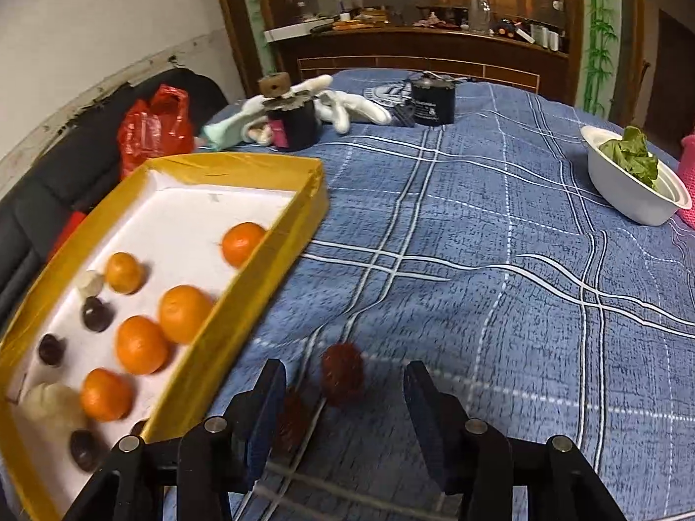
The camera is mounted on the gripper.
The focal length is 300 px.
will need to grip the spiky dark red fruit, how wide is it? Roughly 0.8 inches
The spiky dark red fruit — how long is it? Roughly 1.1 inches
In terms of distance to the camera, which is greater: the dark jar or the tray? The dark jar
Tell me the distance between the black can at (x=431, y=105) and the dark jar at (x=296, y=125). Roughly 6.5 inches
